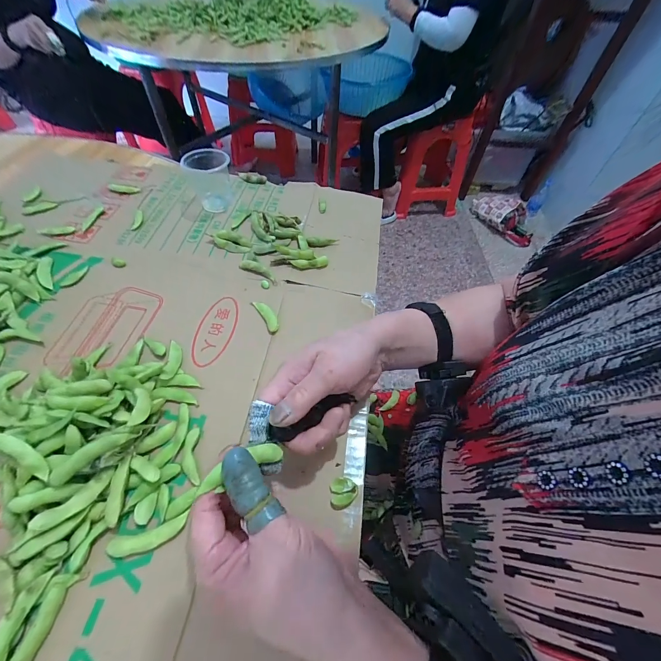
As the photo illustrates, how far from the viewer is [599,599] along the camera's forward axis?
0.165 metres

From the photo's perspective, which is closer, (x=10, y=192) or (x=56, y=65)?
(x=10, y=192)

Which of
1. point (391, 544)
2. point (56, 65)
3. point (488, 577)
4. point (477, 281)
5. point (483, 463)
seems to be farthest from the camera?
point (477, 281)

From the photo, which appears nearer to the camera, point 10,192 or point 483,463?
point 483,463

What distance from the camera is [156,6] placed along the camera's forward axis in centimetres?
98.4

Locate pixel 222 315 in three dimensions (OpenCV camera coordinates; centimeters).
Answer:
(-12.7, -1.8, 37.0)

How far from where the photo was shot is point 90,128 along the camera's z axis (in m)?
1.205

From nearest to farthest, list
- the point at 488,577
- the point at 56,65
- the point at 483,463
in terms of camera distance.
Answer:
the point at 488,577, the point at 483,463, the point at 56,65

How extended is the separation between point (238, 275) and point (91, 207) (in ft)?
0.864

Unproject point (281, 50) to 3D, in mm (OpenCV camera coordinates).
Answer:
(-150, -851, 947)

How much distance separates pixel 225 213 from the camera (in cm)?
46.8

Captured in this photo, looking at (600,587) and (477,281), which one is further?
(477,281)

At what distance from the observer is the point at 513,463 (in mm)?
241

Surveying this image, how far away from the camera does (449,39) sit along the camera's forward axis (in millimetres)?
1104

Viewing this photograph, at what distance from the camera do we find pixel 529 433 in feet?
0.763

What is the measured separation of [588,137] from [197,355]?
1.781 meters

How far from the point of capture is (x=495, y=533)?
239 millimetres

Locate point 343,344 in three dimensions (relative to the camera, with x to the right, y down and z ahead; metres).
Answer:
(0.010, 0.011, 0.247)

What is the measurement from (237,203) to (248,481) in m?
0.421

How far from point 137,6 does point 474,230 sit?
1.574m

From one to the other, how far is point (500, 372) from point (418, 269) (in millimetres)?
1245

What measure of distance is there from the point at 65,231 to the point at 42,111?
112.5 cm

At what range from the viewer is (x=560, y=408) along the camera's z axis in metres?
0.214
